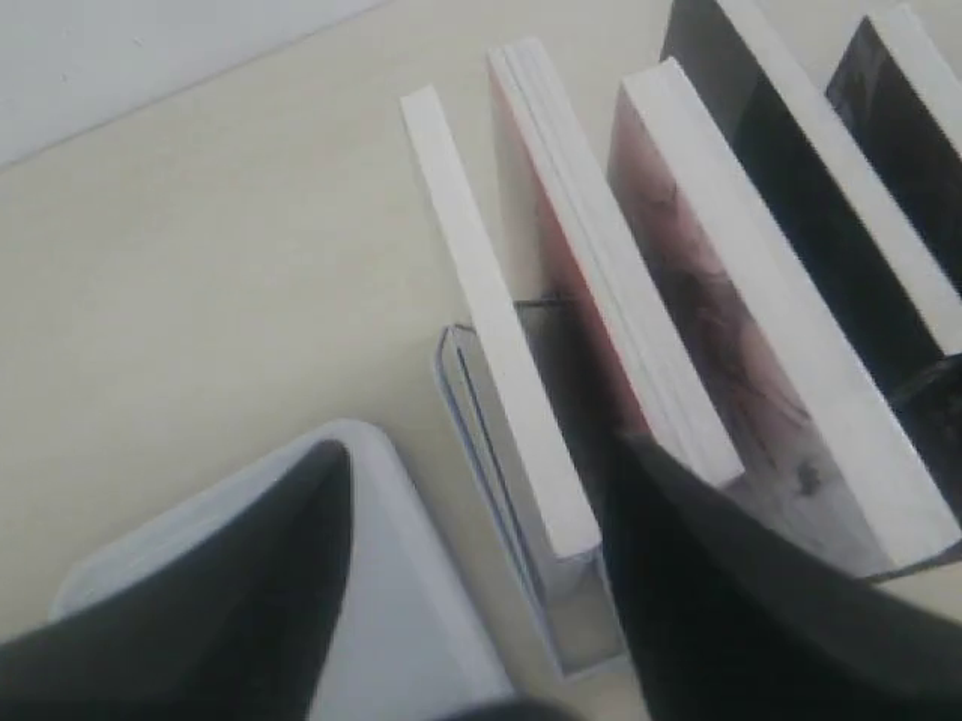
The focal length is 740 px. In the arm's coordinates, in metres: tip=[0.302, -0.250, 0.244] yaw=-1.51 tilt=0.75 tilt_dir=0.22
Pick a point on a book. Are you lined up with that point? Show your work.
Book: at (836, 479)
Spot straight below the gripper: (562, 591)
Offset right in the image ≈ 0.071 m
Offset up in the image ≈ 0.016 m
Image right, in the arm's axes = (cos(yaw), sin(yaw)) = (cos(-1.51), sin(-1.51)) = (0.061, -0.998)
Image up, in the arm's axes = (-sin(yaw), cos(yaw)) = (0.998, 0.061)
Move = offset right × image right + offset up × image up = 0.071 × (0.061, -0.998) + 0.016 × (0.998, 0.061) = (0.020, -0.070) m
New position = tip + move = (0.302, -0.250) + (0.020, -0.070) = (0.322, -0.320) m
Distance to move = √(0.020² + (-0.070)²) = 0.073 m
Lined up (within 0.02 m)? 0.073 ≥ 0.02, so no
